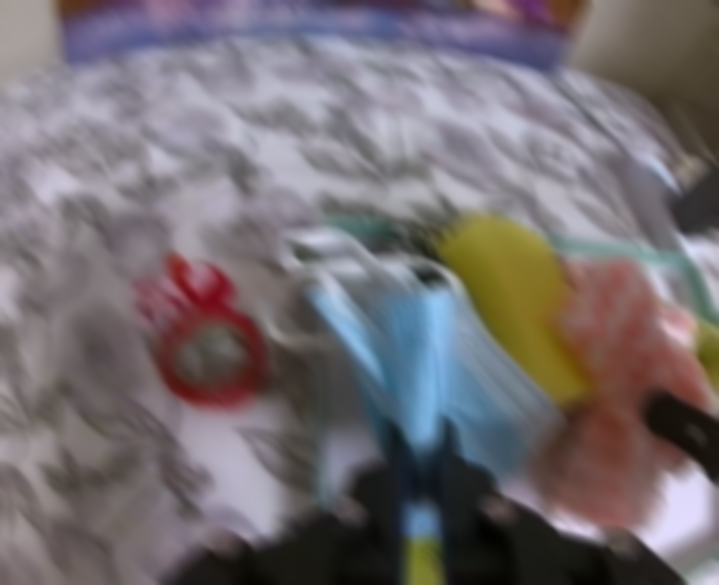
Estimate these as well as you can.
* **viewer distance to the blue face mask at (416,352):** 11.1 centimetres
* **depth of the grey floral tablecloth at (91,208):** 24.6 centimetres
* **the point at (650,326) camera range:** 14.2 centimetres
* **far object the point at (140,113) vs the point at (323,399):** the point at (140,113)
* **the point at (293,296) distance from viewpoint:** 22.8 centimetres
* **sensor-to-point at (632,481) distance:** 13.8 centimetres
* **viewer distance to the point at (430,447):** 10.5 centimetres
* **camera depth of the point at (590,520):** 15.4 centimetres
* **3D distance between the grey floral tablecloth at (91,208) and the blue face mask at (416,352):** 27.0 centimetres
